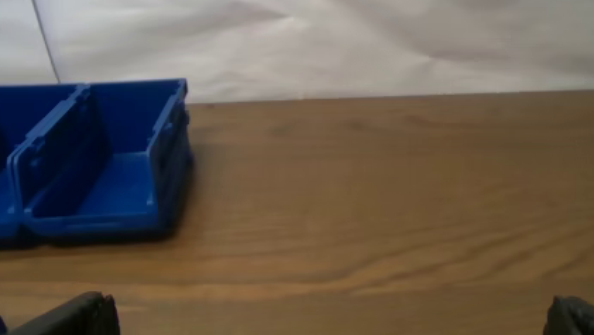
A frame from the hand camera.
The lateral correction needed for the blue tray @ (58,160) is to the left.
